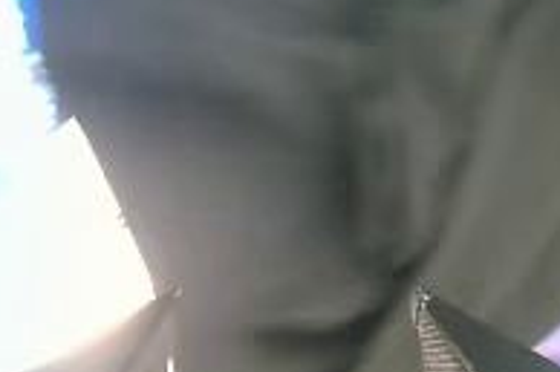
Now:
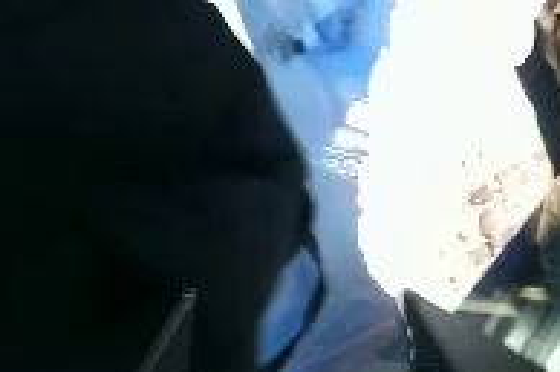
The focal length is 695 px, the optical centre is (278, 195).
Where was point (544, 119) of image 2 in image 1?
out of view
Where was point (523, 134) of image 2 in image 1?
out of view
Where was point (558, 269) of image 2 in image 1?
out of view
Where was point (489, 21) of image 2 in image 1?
out of view
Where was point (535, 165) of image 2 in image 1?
out of view
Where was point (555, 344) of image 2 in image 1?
out of view
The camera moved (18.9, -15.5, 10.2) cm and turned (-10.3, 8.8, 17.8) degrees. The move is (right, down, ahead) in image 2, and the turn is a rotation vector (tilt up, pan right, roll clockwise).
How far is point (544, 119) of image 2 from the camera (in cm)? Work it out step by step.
Match in image 1: out of view, so can't triangulate
Estimated depth ≈ 61.3 cm
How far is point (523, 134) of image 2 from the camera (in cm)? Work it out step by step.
Match in image 1: out of view, so can't triangulate
Estimated depth ≈ 60.4 cm
